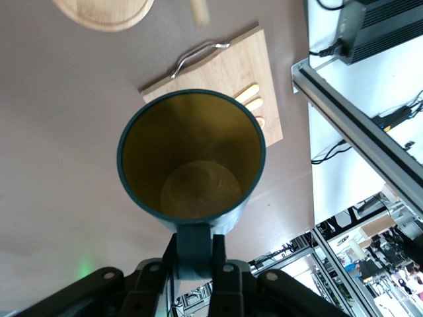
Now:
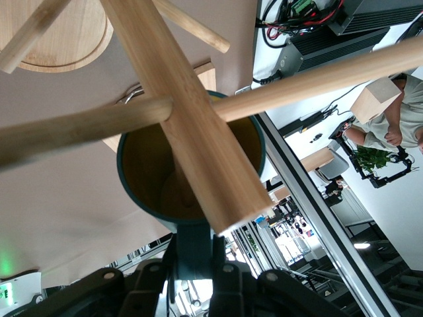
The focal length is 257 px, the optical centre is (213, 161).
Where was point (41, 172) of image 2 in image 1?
[107, 155]
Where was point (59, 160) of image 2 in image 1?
hidden
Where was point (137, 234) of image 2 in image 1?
hidden
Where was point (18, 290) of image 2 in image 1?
hidden
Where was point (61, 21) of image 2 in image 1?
out of view
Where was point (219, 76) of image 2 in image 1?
[271, 44]
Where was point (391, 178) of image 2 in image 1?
out of view
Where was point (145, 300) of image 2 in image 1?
on the gripper
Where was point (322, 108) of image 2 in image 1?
[407, 102]
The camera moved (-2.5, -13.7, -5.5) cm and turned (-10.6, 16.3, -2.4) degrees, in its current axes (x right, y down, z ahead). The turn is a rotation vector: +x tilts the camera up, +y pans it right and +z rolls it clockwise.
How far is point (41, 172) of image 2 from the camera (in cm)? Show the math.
Match in image 1: (107, 155)
Lens distortion: small
Without the rotation = (107, 155) rotated by (10.6, -16.3, 2.4) degrees = (4, 93)
Shift in y = 93 - 172 = -79 px
Pixels from centre = 93 - 161 = -68 px
Depth = (focal length * move down - pixels from centre * move ahead) / shift = (257 * (-13.7) - (-68) * (-5.5)) / (-79) = (-3520.9 - 374) / (-79) = -3894.9 / (-79) = 49.3 cm
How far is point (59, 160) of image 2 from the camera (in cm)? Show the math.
Match in image 1: hidden, so can't triangulate
Depth ~ 49.4 cm
